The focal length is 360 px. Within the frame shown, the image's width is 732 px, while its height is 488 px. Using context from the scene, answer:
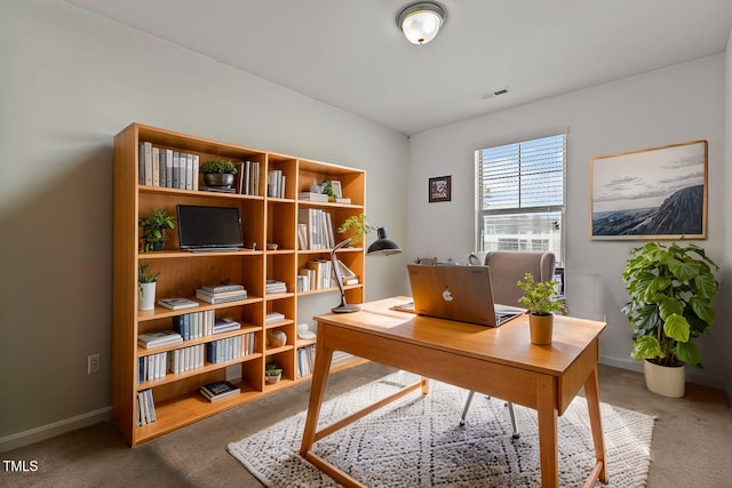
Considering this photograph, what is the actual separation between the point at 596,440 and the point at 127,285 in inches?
102

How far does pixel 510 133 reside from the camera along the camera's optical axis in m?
3.73

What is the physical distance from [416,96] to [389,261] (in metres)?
1.84

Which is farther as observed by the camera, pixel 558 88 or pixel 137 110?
pixel 558 88

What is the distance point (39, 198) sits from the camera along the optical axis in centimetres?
203

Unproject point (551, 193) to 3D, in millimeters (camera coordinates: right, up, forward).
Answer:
(1811, 490, 3510)

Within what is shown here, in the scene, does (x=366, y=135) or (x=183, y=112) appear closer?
(x=183, y=112)

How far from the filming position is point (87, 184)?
218cm

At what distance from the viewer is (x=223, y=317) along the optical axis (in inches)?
109

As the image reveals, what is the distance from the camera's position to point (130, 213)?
6.68 feet

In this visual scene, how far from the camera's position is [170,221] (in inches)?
91.1

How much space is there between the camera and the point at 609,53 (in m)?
2.63

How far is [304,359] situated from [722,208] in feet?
11.0

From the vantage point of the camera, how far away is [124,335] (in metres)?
2.13

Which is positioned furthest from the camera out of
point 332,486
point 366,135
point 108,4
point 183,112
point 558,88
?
point 366,135

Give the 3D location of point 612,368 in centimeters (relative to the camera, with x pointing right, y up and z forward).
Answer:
(214, -108, 313)

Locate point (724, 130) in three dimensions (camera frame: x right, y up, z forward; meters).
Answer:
(2.63, 0.83, 2.64)

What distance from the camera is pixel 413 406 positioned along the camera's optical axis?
96.0 inches

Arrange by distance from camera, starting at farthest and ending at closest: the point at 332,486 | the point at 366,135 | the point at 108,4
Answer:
the point at 366,135
the point at 108,4
the point at 332,486

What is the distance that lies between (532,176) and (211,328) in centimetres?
323

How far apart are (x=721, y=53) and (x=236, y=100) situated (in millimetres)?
3669

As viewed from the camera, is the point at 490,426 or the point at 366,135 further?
the point at 366,135

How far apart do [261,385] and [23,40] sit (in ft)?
8.23
